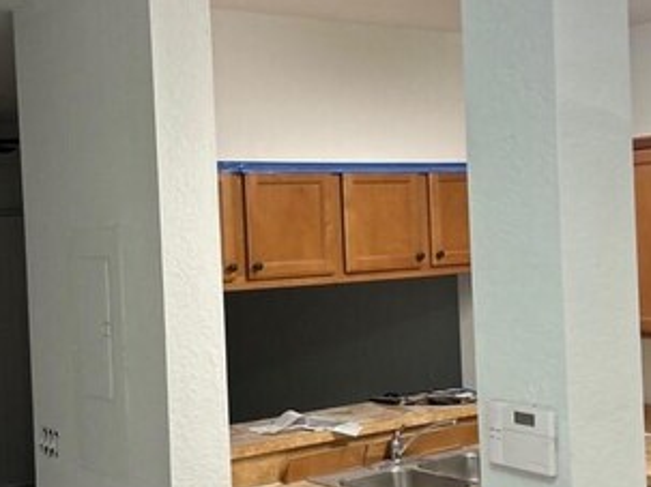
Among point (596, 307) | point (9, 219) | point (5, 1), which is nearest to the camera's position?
point (596, 307)

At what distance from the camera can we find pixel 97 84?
2.94 m

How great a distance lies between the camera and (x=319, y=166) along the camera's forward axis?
3.58m

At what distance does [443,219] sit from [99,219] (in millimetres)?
1512

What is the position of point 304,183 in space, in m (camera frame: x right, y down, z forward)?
(-0.08, -0.21, 3.49)

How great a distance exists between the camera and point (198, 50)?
2.75 metres

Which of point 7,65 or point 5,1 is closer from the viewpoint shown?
point 5,1

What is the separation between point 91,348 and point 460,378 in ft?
6.81

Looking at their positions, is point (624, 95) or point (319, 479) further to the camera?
point (319, 479)

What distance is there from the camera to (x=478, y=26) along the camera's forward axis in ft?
5.67

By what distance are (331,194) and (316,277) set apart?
0.32 metres

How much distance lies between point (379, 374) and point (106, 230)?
7.24 ft

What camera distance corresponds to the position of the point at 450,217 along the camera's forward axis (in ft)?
13.0

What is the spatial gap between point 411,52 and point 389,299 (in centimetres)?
130

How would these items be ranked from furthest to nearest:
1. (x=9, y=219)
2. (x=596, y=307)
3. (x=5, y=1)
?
(x=9, y=219), (x=5, y=1), (x=596, y=307)

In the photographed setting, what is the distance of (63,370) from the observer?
10.5 feet

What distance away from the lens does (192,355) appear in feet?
8.90

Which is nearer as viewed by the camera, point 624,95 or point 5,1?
point 624,95

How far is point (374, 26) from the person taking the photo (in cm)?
392

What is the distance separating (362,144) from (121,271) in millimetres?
1307

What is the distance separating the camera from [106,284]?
293 cm

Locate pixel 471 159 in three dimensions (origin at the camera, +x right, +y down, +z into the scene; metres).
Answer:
(0.26, -0.15, 1.75)

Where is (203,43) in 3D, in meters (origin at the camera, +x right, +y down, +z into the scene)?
(-0.34, -0.56, 2.76)
